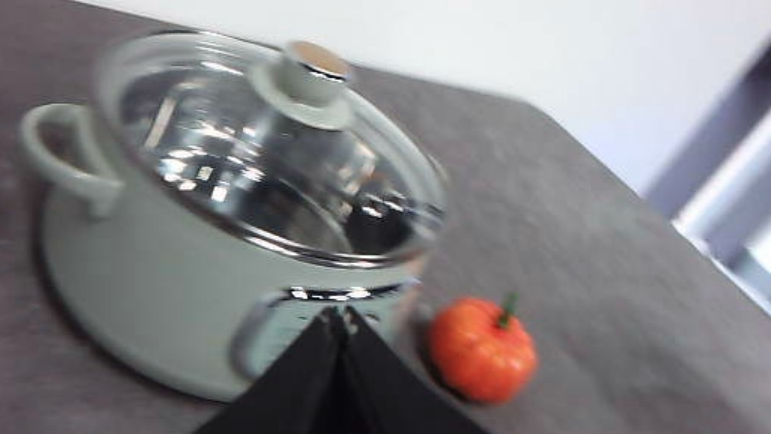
How far away along the pointing direction is the pot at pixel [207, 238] from the gripper fingertips, in mm? A rough figure will do.
200 mm
Determine the axial distance between the fingertips and the pumpkin. Give it in mm. A rough figure will do.
327 mm
In the image from the wrist camera, what shift lines the gripper up on the pumpkin, in mm? A rough figure will do.
Right: 109 mm and down: 218 mm
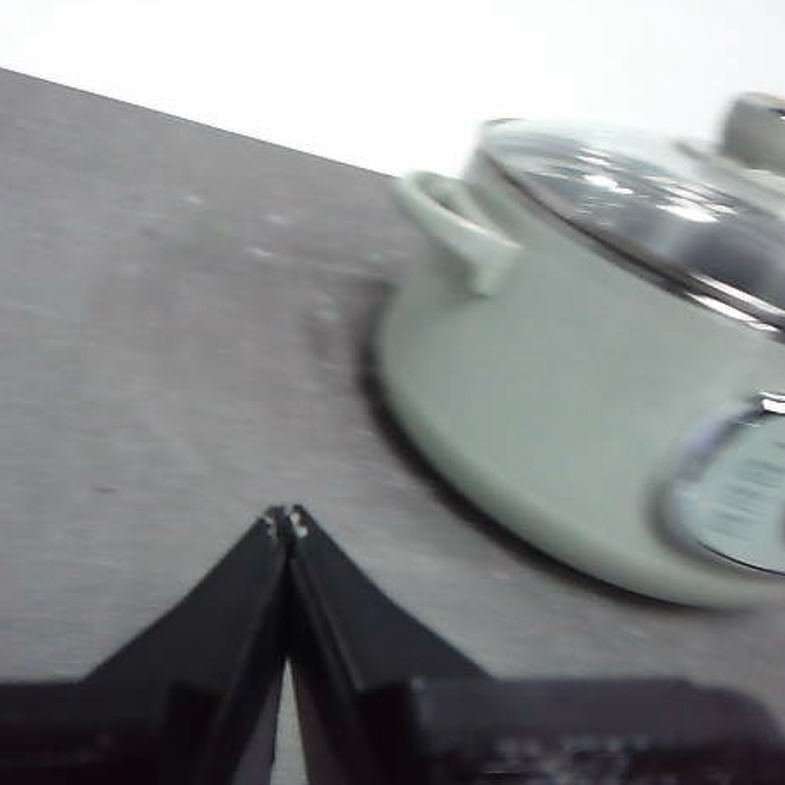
How far away along the pointing direction is the pot at pixel [581, 391] from the gripper fingertips, in mm? A rough figure will do.
164 mm
